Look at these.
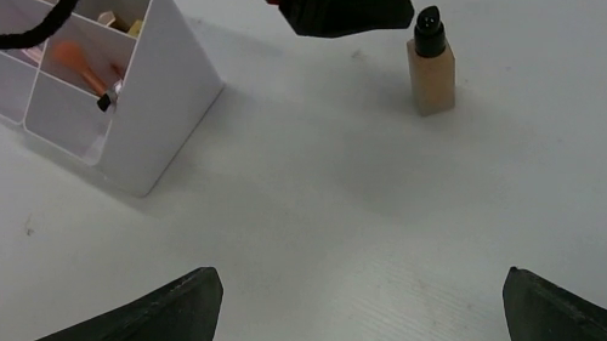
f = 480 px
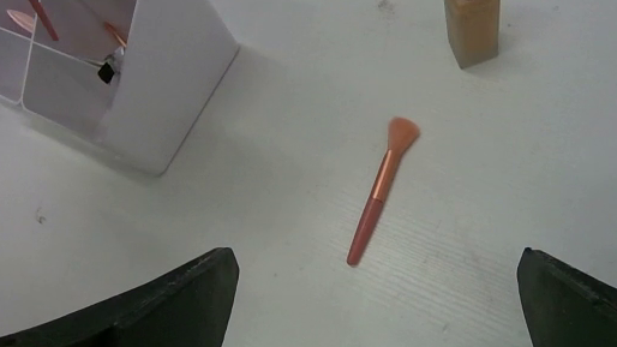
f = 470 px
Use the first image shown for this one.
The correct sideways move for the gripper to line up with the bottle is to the right.
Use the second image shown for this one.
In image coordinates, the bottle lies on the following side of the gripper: right.
